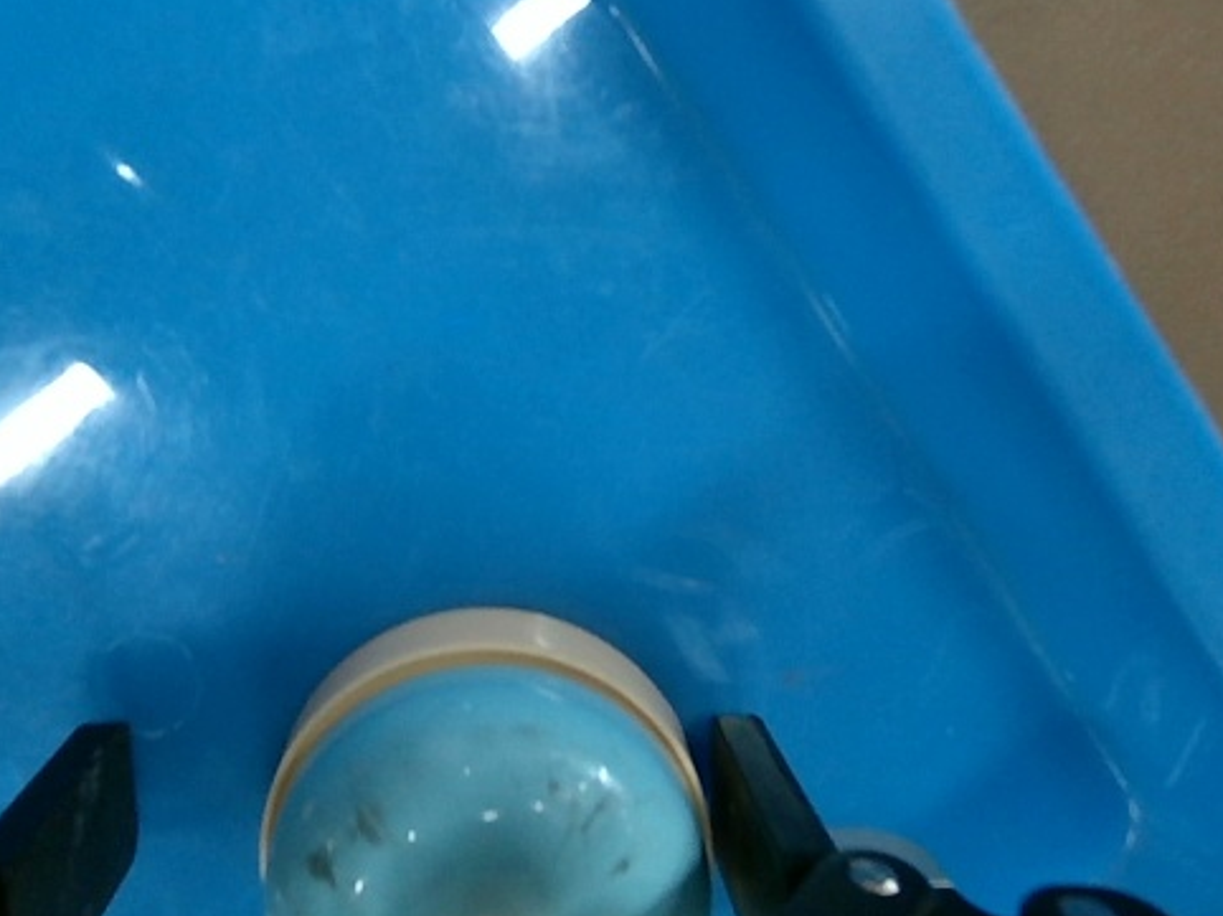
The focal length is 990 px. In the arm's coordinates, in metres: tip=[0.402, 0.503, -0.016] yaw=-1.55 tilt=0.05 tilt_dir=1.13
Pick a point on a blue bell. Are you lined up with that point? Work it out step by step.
Blue bell: at (485, 795)
Going straight down, the gripper lands at: (420, 737)
Error right in the image: about 0.013 m
Error up in the image: about 0.012 m (as if seen from straight overhead; perspective puts the point's pixel below the landing spot)
Image right, in the arm's axes = (cos(yaw), sin(yaw)) = (cos(-1.55), sin(-1.55)) = (0.021, -1.000)
Image up, in the arm's axes = (-sin(yaw), cos(yaw)) = (1.000, 0.021)
Move = error right * image right + error up * image up = 0.013 * (0.021, -1.000) + 0.012 * (1.000, 0.021) = (0.012, -0.013) m
New position = tip + move = (0.402, 0.503) + (0.012, -0.013) = (0.414, 0.490) m
Length of the move = sqrt(0.012^2 + (-0.013)^2) = 0.018 m
Lined up (within 0.02 m)? 0.018 < 0.02, so yes
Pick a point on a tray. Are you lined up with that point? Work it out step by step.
Tray: at (988, 222)
Going straight down, the gripper lands at: (420, 737)
Error right in the image: about 0.072 m
Error up in the image: about 0.081 m
Image right, in the arm's axes = (cos(yaw), sin(yaw)) = (cos(-1.55), sin(-1.55)) = (0.021, -1.000)
Image up, in the arm's axes = (-sin(yaw), cos(yaw)) = (1.000, 0.021)
Move = error right * image right + error up * image up = 0.072 * (0.021, -1.000) + 0.081 * (1.000, 0.021) = (0.083, -0.070) m
New position = tip + move = (0.402, 0.503) + (0.083, -0.070) = (0.485, 0.433) m
Length of the move = sqrt(0.083^2 + (-0.070)^2) = 0.109 m
Lined up (within 0.02 m)? 0.109 >= 0.02, so no
